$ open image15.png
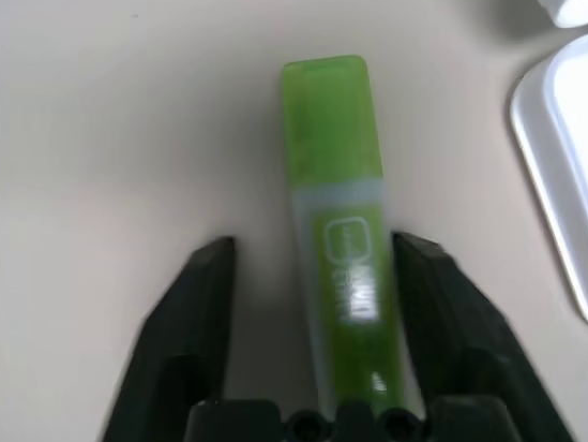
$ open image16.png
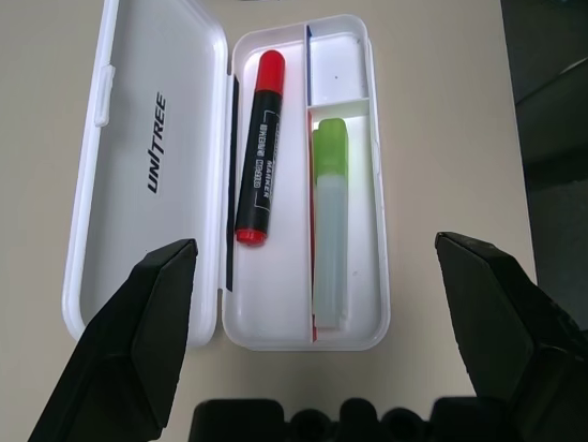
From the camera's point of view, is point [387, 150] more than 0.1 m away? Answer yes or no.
yes

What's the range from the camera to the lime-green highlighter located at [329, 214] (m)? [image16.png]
Somewhere near 0.216 m.

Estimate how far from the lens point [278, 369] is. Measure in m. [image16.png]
0.213 m.

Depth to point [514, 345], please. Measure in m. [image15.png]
Close to 0.077 m.

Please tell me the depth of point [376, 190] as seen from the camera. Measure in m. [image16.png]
Roughly 0.228 m from the viewpoint.

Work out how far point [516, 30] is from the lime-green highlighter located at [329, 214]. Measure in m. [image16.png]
1.125 m

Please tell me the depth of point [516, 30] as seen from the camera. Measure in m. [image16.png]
Approximately 1.082 m.

